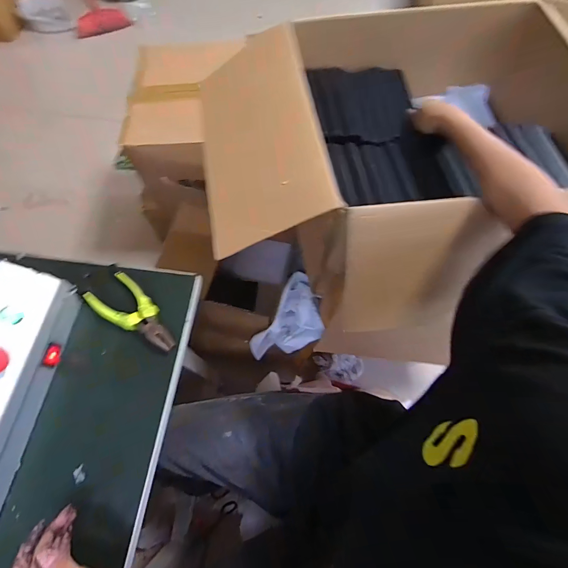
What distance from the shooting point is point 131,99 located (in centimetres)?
91.1

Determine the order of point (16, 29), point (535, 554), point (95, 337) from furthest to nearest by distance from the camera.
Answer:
point (16, 29), point (95, 337), point (535, 554)

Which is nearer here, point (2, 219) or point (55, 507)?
point (55, 507)

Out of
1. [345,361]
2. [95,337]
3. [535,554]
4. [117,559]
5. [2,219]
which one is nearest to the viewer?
[535,554]

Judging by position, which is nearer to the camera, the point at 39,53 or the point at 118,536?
the point at 118,536

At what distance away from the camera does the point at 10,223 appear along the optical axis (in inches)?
50.29

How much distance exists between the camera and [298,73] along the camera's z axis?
48.7 cm

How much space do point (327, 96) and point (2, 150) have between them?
2043mm

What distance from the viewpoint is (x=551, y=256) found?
0.974 ft

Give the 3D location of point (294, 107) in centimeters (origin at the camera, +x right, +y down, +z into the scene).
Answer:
(1.5, -25.6, 47.4)

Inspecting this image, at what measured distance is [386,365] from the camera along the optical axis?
3.446 feet

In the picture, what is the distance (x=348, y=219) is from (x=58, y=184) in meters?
1.786

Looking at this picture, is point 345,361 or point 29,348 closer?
point 29,348

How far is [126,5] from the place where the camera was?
197.1cm

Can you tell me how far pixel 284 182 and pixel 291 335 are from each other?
1.293ft

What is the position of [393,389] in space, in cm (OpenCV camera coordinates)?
(34.8, 33.3, 103.8)

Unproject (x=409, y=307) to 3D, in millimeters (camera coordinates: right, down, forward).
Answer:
(184, 34, 480)

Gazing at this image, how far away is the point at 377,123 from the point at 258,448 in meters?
0.575

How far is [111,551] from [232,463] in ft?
0.637

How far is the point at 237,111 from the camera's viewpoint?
521 millimetres

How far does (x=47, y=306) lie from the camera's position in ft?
1.265

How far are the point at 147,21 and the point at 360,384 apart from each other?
2.554 metres

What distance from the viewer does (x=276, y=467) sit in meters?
0.499
